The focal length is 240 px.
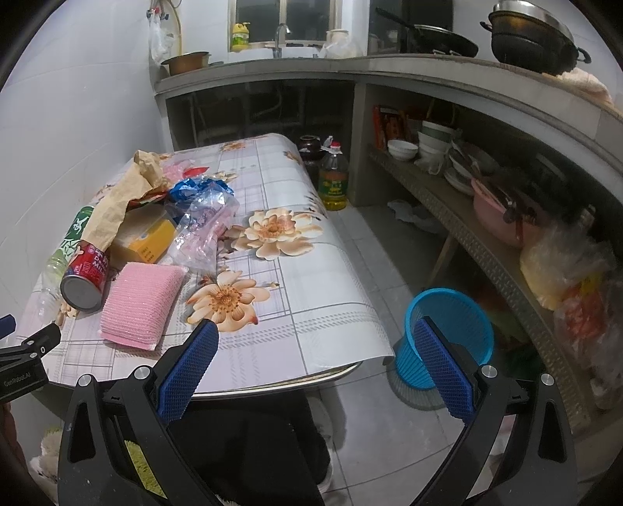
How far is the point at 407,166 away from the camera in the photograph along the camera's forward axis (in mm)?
816

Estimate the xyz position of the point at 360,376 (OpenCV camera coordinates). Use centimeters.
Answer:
(12.0, 33.6, 60.4)

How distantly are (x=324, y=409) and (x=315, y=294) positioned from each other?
444 mm

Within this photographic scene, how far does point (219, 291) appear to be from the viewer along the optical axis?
0.783ft

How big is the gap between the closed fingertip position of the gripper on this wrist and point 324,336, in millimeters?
80

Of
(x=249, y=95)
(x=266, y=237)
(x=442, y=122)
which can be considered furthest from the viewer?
(x=249, y=95)

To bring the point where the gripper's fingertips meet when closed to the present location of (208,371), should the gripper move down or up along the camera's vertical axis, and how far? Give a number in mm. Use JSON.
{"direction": "down", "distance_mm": 62}

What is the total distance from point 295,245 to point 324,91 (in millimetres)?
1368

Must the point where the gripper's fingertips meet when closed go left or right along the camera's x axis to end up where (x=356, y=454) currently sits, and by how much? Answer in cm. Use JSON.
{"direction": "right", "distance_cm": 9.4}

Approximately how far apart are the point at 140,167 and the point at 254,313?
0.909 feet

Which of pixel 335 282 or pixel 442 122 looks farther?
pixel 442 122

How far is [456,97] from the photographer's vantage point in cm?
39.8

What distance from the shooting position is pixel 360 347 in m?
0.20

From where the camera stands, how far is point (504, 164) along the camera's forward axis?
2.091ft

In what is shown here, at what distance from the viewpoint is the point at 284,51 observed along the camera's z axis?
113.2cm

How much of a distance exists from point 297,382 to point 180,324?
12.9 centimetres

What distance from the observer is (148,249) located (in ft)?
0.82

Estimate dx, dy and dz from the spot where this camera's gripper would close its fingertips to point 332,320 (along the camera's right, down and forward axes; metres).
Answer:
(0.012, 0.023, 0.085)

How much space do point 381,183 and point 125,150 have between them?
1.19m

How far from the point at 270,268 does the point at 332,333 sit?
104mm

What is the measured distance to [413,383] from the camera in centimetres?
55.2

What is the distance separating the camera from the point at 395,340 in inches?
27.08

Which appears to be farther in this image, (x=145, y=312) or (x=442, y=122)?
(x=442, y=122)

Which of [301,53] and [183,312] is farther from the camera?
[301,53]

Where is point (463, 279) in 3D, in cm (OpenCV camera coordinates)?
(58.8, 9.4, 83.4)

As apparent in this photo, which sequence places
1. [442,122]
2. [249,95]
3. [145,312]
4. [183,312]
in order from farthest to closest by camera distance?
[249,95] > [442,122] > [183,312] > [145,312]

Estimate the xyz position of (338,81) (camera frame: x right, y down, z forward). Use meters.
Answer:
(0.126, -1.086, 1.202)
